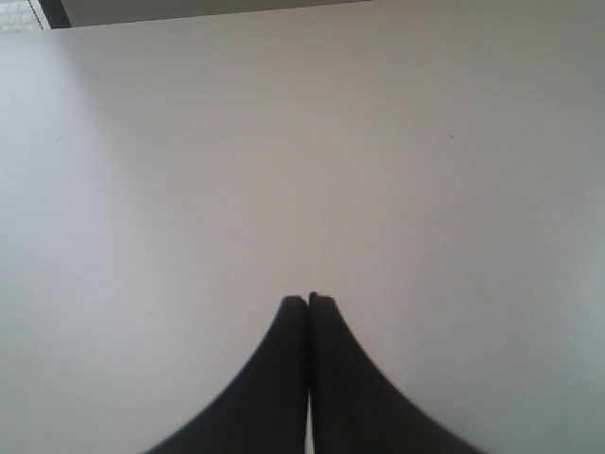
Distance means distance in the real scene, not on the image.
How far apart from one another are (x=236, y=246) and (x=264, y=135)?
14.0 centimetres

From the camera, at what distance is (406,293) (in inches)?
11.02

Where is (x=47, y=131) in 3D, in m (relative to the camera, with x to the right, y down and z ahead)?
(-0.247, -0.072, 0.459)

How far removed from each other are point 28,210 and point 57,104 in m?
0.178

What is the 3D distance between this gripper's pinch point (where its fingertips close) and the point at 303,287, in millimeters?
171

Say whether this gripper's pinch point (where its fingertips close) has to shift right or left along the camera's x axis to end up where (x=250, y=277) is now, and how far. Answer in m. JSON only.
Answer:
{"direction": "left", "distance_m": 0.034}

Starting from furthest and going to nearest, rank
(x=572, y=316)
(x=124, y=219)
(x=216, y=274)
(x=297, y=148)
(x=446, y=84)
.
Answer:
(x=446, y=84)
(x=297, y=148)
(x=124, y=219)
(x=216, y=274)
(x=572, y=316)

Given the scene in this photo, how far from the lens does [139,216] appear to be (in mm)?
354

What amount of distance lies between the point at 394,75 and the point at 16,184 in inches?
14.60

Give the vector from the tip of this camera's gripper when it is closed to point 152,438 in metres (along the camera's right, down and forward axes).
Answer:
(-0.074, 0.081, 0.108)

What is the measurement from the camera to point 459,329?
259mm

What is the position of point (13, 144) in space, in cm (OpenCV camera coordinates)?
(-27.1, -5.8, 44.4)

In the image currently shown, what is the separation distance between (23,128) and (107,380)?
0.322 metres

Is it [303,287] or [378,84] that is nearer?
[303,287]

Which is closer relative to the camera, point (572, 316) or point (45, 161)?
point (572, 316)

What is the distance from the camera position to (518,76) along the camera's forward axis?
466mm

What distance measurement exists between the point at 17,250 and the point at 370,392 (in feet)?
1.103

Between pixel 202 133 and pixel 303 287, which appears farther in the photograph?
pixel 202 133

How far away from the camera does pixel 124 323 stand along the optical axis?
279 millimetres

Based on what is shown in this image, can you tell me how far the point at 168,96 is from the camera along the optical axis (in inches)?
19.59

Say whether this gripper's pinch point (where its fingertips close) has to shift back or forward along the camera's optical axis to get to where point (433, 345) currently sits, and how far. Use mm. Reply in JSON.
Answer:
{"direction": "forward", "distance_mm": 133}

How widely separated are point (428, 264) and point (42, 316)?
24.2 centimetres

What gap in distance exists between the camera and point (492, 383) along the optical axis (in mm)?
235

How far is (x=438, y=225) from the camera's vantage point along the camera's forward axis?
1.056 ft

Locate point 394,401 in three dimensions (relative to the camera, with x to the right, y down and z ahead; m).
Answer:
(0.015, 0.030, 0.073)

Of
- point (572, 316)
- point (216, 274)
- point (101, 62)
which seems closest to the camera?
point (572, 316)

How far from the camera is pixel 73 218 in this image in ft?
1.172
